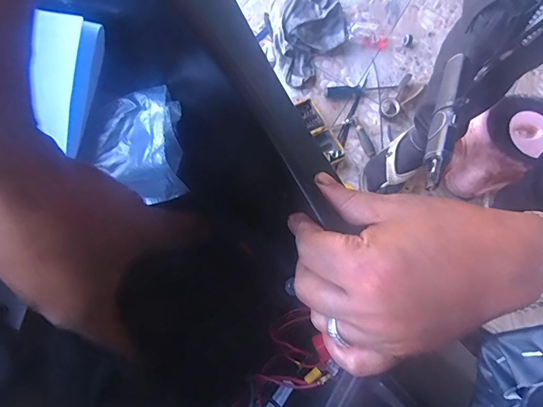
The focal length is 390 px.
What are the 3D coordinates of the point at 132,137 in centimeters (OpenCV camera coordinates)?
(-9.7, -4.6, 26.9)

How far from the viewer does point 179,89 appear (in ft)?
0.947

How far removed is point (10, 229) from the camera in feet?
0.476

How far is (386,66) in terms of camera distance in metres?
1.113

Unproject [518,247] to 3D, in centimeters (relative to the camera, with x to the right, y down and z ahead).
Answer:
(11.9, 2.1, 18.5)

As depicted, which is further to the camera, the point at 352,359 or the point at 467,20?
the point at 467,20

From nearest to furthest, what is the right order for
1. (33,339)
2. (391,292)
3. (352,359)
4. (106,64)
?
(391,292) → (352,359) → (106,64) → (33,339)

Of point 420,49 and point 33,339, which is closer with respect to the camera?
point 33,339

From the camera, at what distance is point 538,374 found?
189 mm

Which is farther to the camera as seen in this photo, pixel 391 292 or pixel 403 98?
pixel 403 98

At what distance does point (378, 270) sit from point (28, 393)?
0.288 meters

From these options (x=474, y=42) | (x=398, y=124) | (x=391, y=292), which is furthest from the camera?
(x=398, y=124)

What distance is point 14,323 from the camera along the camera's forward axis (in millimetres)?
317

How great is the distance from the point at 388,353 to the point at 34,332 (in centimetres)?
28.6

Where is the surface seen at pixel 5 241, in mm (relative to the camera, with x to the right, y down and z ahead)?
(-103, 15, 149)

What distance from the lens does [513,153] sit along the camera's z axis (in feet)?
2.854

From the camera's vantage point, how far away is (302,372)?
345 mm

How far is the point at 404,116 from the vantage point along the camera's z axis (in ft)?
3.448

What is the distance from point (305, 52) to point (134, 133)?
90.5 centimetres

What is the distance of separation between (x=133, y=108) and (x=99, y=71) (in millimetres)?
32

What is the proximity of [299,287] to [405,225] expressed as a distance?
6.7cm

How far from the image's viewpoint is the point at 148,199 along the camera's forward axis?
27.5 cm

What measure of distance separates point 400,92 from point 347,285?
1.017 m
